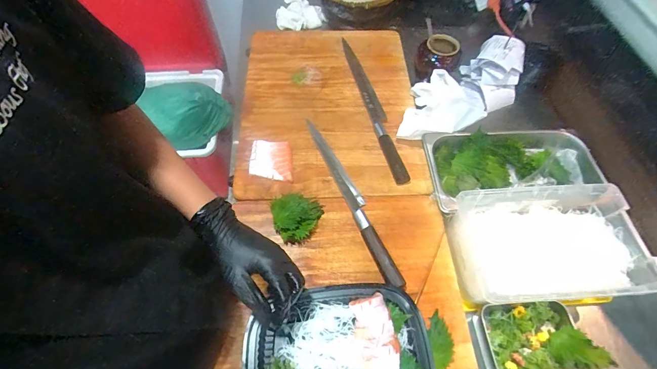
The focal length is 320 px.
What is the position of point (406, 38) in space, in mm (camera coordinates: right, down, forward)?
(220, -414, 894)

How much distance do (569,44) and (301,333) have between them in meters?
0.833

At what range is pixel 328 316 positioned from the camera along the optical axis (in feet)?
1.549

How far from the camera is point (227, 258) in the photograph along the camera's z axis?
388 mm

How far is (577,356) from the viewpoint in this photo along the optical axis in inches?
17.39

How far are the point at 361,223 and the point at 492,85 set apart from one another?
48.0 cm

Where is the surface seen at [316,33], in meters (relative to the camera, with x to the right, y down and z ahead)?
(-0.032, -0.408, 0.854)

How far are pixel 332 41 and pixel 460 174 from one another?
0.478 metres

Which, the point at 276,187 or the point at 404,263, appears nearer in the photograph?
the point at 404,263

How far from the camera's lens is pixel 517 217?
54.7 centimetres

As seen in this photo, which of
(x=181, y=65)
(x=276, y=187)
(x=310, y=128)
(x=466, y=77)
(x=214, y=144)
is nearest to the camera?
(x=276, y=187)

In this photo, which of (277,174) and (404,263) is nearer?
(404,263)

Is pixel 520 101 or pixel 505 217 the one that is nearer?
pixel 505 217

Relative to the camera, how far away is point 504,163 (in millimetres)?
648

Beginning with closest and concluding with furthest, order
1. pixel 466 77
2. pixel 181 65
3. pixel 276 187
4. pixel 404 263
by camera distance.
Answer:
pixel 404 263 → pixel 276 187 → pixel 466 77 → pixel 181 65

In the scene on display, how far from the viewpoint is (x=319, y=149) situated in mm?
636

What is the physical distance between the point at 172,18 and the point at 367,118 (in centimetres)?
100.2

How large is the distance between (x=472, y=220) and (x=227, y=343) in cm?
43.8

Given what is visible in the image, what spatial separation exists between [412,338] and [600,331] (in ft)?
1.112

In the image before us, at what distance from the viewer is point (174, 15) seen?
1.206 m

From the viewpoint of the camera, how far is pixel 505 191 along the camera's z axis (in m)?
0.493

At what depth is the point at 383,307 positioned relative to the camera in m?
0.456

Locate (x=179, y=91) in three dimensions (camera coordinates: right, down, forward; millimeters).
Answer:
(-499, -311, 1059)
